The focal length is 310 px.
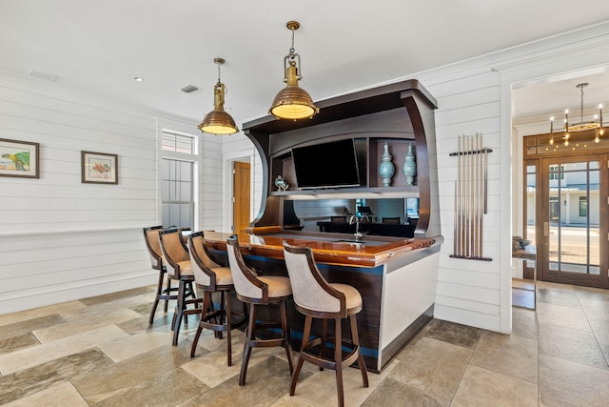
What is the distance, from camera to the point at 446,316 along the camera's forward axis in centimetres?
354

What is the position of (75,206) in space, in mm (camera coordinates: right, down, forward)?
(-3229, 40, 4391)

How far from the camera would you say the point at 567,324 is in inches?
136

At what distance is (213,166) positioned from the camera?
6.19 metres

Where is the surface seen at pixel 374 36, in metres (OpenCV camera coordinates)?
(0.66, -1.57, 2.93)

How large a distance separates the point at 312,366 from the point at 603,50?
3776mm

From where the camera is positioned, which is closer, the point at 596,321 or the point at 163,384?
the point at 163,384

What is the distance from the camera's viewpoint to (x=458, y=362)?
2.59 m

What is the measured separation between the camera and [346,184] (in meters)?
3.85

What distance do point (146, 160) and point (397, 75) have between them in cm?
407

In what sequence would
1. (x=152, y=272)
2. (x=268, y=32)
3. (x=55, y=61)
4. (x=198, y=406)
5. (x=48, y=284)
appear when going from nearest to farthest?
(x=198, y=406), (x=268, y=32), (x=55, y=61), (x=48, y=284), (x=152, y=272)

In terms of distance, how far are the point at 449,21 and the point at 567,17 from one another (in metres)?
0.97

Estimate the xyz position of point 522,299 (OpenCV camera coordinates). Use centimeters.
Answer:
(299, 132, 427)

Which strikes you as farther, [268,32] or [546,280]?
[546,280]

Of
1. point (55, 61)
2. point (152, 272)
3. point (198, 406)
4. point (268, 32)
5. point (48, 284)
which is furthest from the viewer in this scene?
point (152, 272)

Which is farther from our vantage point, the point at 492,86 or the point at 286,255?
the point at 492,86

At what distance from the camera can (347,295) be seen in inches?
83.6

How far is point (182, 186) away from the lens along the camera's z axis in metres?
5.80

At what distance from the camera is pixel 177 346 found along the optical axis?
289 centimetres

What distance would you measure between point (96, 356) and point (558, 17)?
4924 millimetres

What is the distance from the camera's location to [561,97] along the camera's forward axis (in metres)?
4.38

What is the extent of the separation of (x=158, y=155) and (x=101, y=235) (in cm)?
154

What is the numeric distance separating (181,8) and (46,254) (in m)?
3.72
